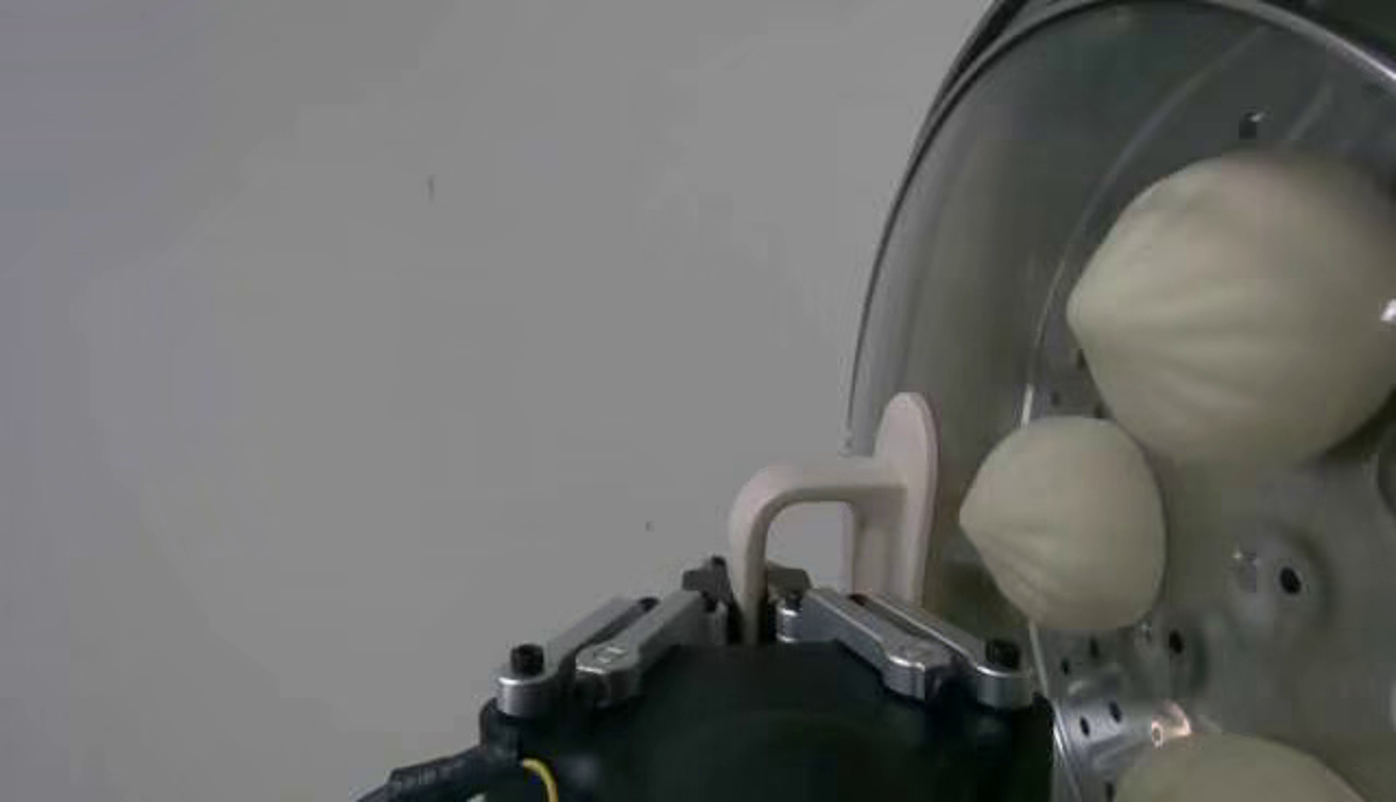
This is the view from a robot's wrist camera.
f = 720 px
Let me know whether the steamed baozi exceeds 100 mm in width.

Nope.

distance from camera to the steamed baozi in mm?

Approx. 231 mm.

